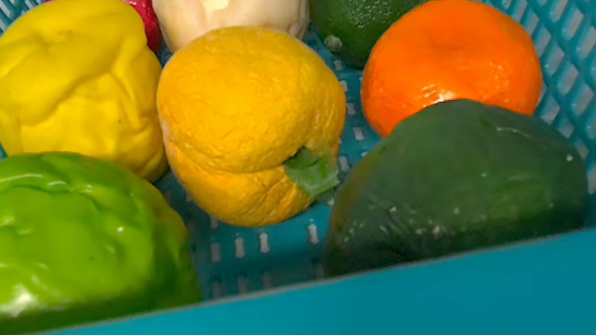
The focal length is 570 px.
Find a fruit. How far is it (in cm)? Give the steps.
Location: (241, 97)
Edges: (163, 140), (346, 110)
Apparent span = sqrt((346 - 163)^2 + (140 - 110)^2) = 185 px
Real span ≈ 5.8 cm
Distance = focal length * real span / apparent span = 570 * 5.8 / 185 = 17.9 cm
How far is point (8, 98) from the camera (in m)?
0.177
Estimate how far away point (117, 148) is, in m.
0.181
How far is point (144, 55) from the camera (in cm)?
19.3
